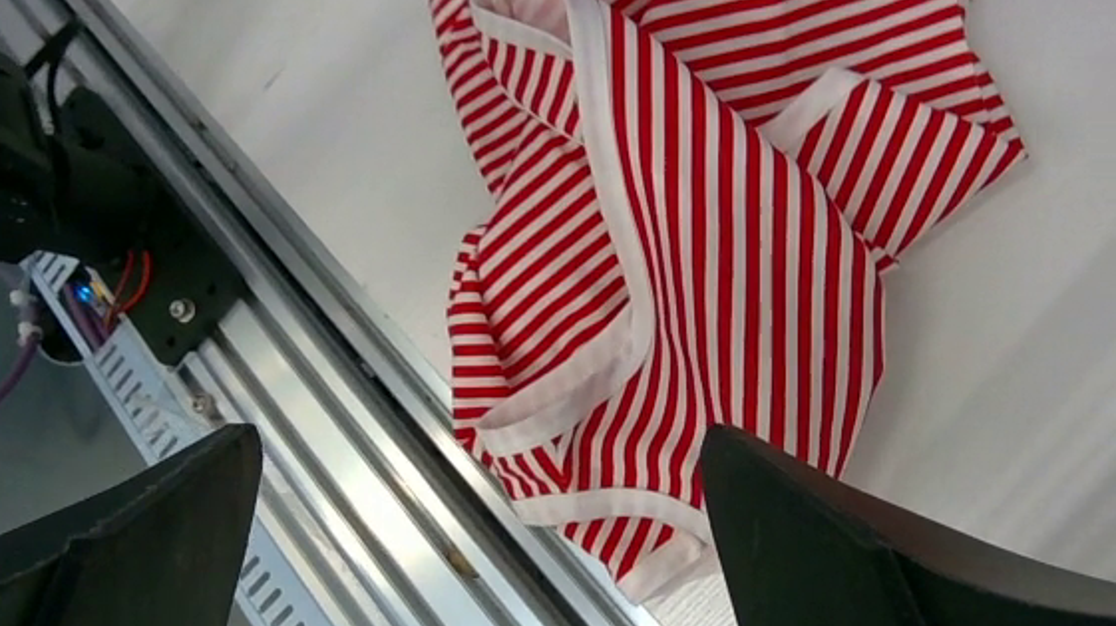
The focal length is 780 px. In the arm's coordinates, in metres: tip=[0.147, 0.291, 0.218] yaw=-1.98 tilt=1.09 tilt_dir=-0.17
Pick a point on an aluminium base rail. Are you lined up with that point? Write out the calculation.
Aluminium base rail: pixel (341, 454)
Going straight down, the gripper lands at: (663, 459)
Offset right in the image ≈ -0.173 m
Offset up in the image ≈ 0.006 m
Image right, in the arm's axes = (cos(yaw), sin(yaw)) = (cos(-1.98), sin(-1.98)) = (-0.398, -0.917)
Image up, in the arm's axes = (-sin(yaw), cos(yaw)) = (0.917, -0.398)
Move = offset right × image right + offset up × image up = -0.173 × (-0.398, -0.917) + 0.006 × (0.917, -0.398) = (0.074, 0.156) m
New position = tip + move = (0.147, 0.291) + (0.074, 0.156) = (0.221, 0.447) m
Length of the move = √(0.074² + 0.156²) = 0.173 m
Lined up (within 0.02 m)? 0.173 ≥ 0.02, so no
